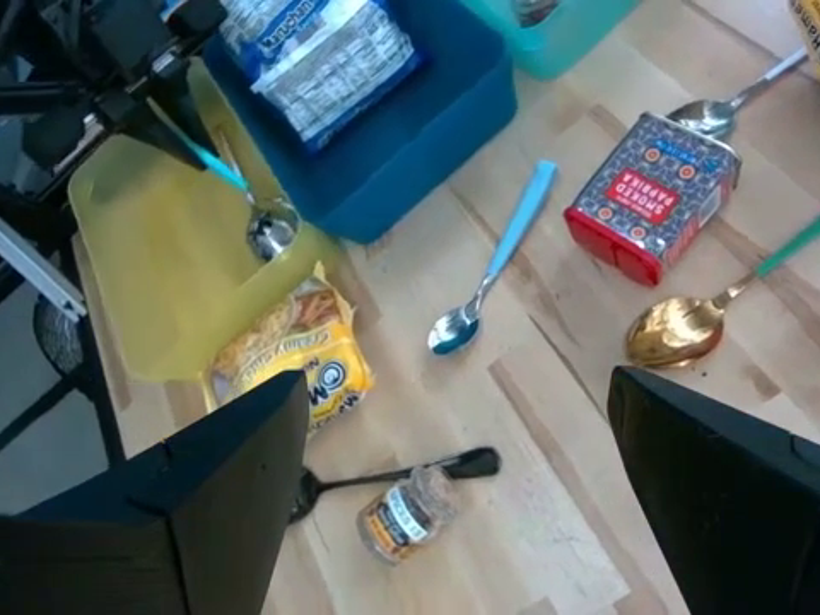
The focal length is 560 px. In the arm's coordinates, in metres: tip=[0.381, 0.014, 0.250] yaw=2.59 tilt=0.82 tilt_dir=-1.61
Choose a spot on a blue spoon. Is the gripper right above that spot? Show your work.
Blue spoon: at (497, 263)
Spot straight below the gripper: (642, 461)
Error right in the picture ≈ -0.078 m
Error up in the picture ≈ 0.135 m
Picture right, in the arm's axes = (cos(yaw), sin(yaw)) = (cos(2.59), sin(2.59)) = (-0.852, 0.524)
Picture up, in the arm's axes = (-sin(yaw), cos(yaw)) = (-0.524, -0.852)
Move = error right × picture right + error up × picture up = -0.078 × (-0.852, 0.524) + 0.135 × (-0.524, -0.852) = (-0.004, -0.156) m
Goal = tip + move = (0.381, 0.014) + (-0.004, -0.156) = (0.377, -0.142) m
Distance to move = √((-0.004)² + (-0.156)²) = 0.156 m
Lined up (within 0.02 m)? 0.156 ≥ 0.02, so no
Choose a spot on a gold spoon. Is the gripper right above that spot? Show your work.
Gold spoon: at (673, 332)
Spot straight below the gripper: (642, 461)
Error right in the picture ≈ 0.028 m
Error up in the picture ≈ 0.068 m
Picture right, in the arm's axes = (cos(yaw), sin(yaw)) = (cos(2.59), sin(2.59)) = (-0.852, 0.524)
Picture up, in the arm's axes = (-sin(yaw), cos(yaw)) = (-0.524, -0.852)
Move = error right × picture right + error up × picture up = 0.028 × (-0.852, 0.524) + 0.068 × (-0.524, -0.852) = (-0.059, -0.043) m
Goal = tip + move = (0.381, 0.014) + (-0.059, -0.043) = (0.322, -0.029) m
Distance to move = √((-0.059)² + (-0.043)²) = 0.073 m
Lined up (within 0.02 m)? 0.073 ≥ 0.02, so no
